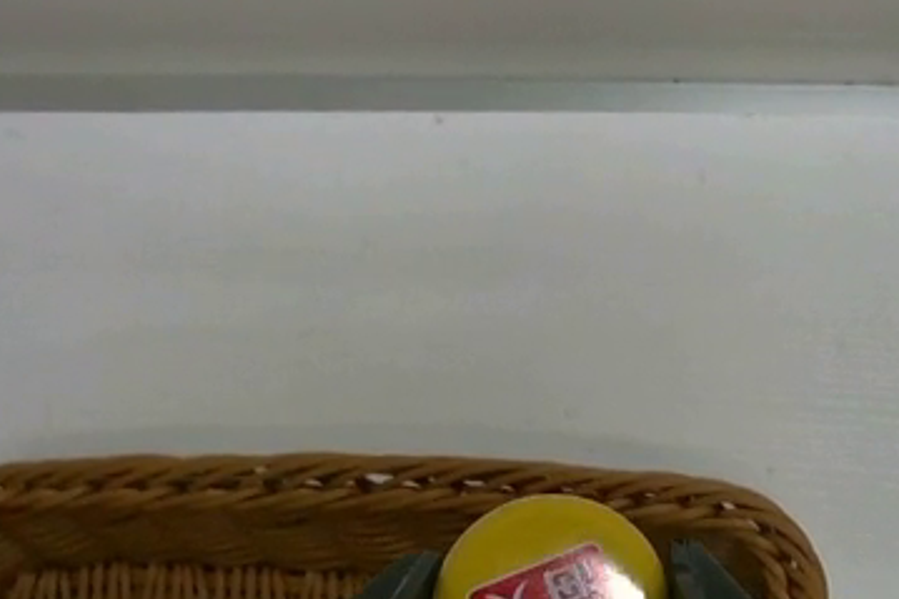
Prompt: Tell me the distance from the viewpoint to the yellow-capped sauce bottle near (552, 585).
Response: The distance between the lens and the yellow-capped sauce bottle near (552, 585) is 134 millimeters.

